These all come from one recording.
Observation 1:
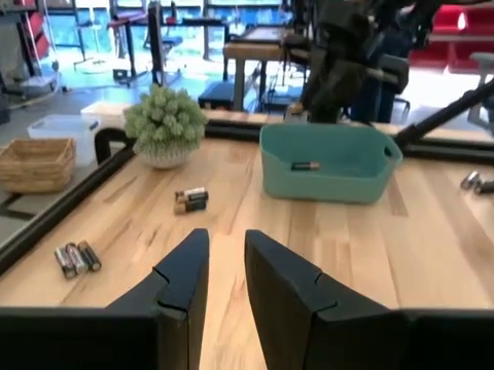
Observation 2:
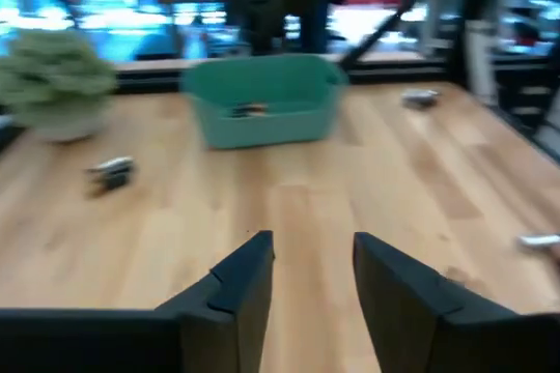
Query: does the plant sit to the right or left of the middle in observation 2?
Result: left
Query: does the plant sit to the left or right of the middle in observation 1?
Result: left
